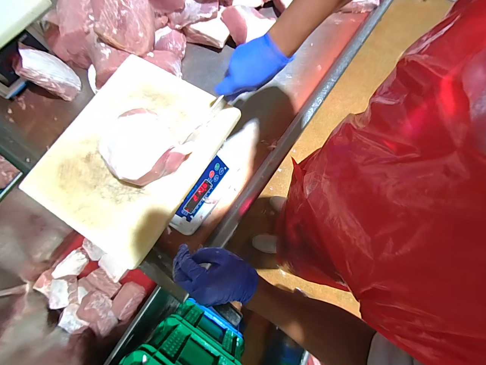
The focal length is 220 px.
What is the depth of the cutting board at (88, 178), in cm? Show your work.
Edge pixels: (186, 81), (74, 230)
True size ≈ 38.8 cm
Apparent size = sqrt((186 - 74)^2 + (230 - 81)^2) = 186 px
Depth = focal length * true size / apparent size = 220 * 38.8 / 186 = 45.9 cm
